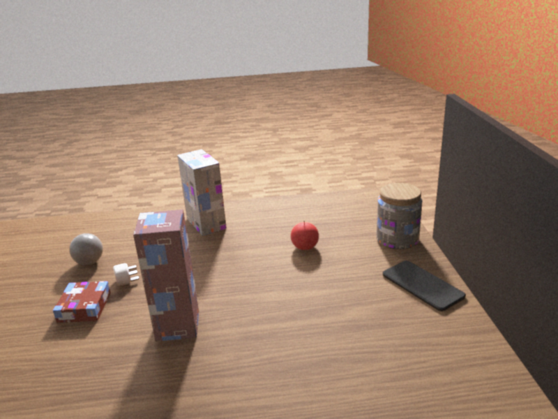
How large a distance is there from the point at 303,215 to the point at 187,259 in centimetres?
45.4

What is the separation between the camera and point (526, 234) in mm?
950

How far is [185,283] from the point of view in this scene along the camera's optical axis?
0.81m

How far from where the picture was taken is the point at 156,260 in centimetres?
78.5

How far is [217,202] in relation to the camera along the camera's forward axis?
1.15 metres

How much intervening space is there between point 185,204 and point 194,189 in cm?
10.4

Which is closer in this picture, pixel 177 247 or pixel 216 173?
pixel 177 247

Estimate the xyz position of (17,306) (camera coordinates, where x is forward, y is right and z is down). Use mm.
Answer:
(962, -485, 179)

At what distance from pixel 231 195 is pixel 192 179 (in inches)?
69.67

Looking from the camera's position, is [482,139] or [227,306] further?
[482,139]

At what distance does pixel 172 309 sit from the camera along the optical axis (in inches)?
32.61

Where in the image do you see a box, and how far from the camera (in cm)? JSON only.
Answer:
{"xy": [82, 302], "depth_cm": 91.6}

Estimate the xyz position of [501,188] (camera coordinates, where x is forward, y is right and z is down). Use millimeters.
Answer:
(1030, 442, -42)

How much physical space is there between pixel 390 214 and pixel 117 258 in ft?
1.88

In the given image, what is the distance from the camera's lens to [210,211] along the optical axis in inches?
45.09

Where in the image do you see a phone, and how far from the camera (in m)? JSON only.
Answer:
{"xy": [424, 285], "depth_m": 0.939}

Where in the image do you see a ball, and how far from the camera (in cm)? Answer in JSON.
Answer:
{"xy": [86, 249], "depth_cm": 103.8}

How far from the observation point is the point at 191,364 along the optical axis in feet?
2.64

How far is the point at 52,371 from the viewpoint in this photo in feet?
2.65

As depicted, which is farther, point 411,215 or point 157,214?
point 411,215
